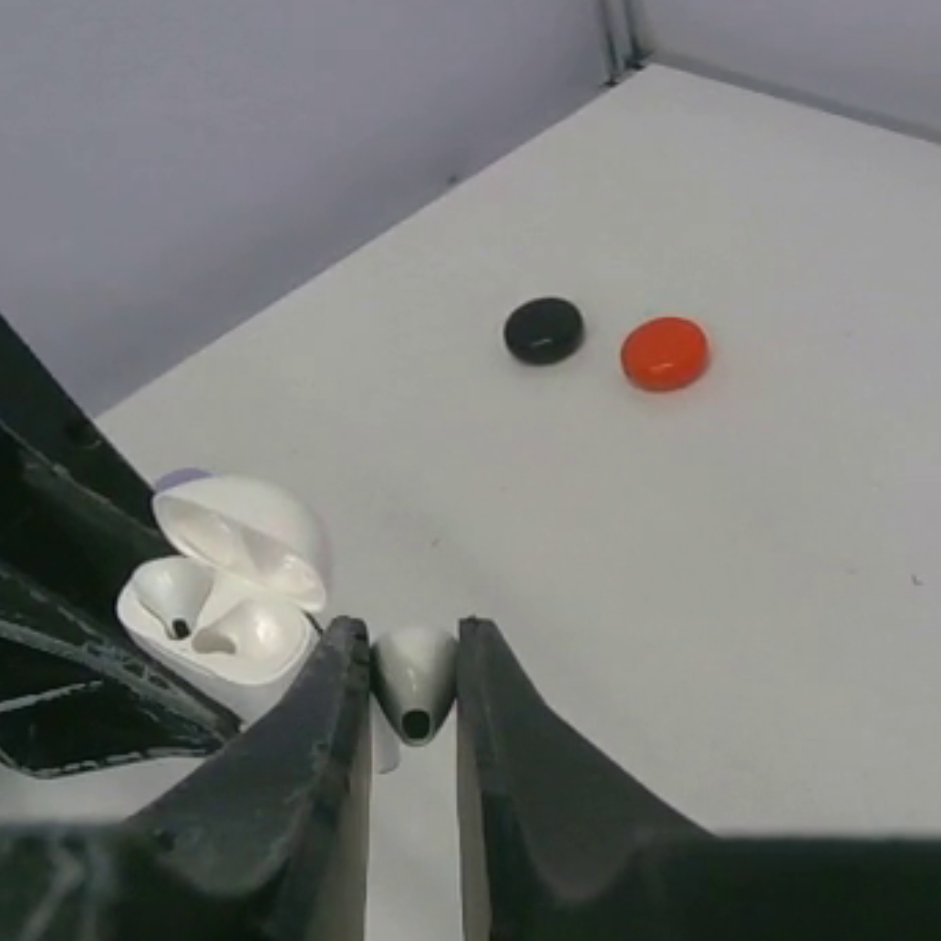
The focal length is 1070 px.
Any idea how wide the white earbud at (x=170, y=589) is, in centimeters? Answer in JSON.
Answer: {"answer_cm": 1.4}
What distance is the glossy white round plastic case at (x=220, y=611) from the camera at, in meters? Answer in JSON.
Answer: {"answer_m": 0.213}
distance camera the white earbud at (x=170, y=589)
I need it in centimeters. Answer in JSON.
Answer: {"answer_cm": 21.5}
